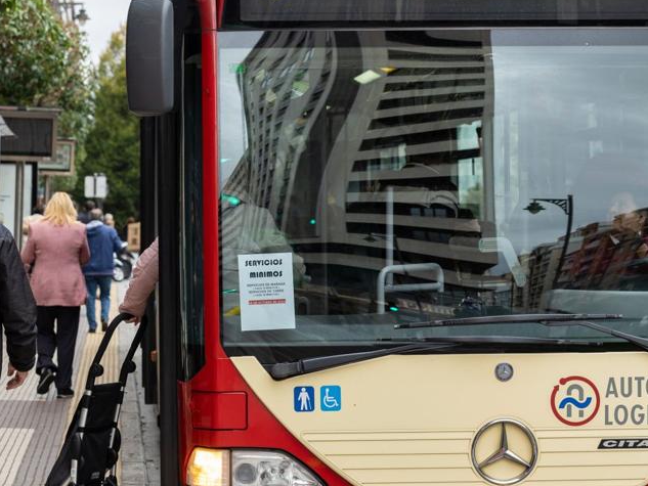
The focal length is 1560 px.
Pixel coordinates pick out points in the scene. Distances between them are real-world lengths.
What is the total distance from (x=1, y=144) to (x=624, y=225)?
1635cm

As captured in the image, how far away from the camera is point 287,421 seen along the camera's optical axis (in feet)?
20.2

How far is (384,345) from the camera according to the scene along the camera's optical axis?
6182mm

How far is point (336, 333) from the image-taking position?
618cm

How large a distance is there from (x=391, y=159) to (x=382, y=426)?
1059 millimetres

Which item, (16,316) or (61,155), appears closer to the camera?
(16,316)

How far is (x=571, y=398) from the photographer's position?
6.28m

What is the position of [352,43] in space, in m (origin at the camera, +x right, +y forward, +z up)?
(0.11, 6.32, 0.80)

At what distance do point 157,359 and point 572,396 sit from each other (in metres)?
2.38

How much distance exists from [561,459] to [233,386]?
1.34m

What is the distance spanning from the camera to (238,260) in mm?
6206

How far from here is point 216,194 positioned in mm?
6193

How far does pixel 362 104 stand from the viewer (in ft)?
20.6

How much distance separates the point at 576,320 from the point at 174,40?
193 cm

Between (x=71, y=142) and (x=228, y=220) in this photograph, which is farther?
(x=71, y=142)

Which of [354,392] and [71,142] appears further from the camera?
[71,142]

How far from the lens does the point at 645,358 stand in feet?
20.7

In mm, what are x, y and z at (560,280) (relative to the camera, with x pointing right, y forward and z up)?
(936, 6289, -150)

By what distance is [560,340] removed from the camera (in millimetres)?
6269

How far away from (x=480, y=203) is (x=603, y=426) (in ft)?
3.34

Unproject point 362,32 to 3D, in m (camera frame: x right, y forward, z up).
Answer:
(0.16, 6.33, 0.85)
